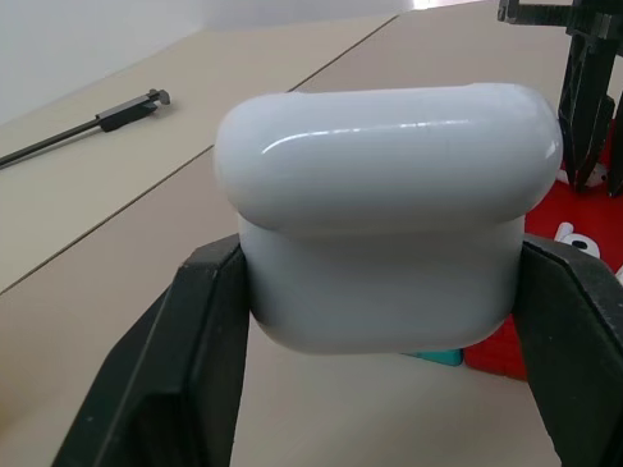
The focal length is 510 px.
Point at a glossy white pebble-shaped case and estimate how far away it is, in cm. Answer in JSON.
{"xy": [383, 202], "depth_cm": 7.3}
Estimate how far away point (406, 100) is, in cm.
7.5
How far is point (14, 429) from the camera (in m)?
0.199
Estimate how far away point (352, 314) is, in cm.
9.0
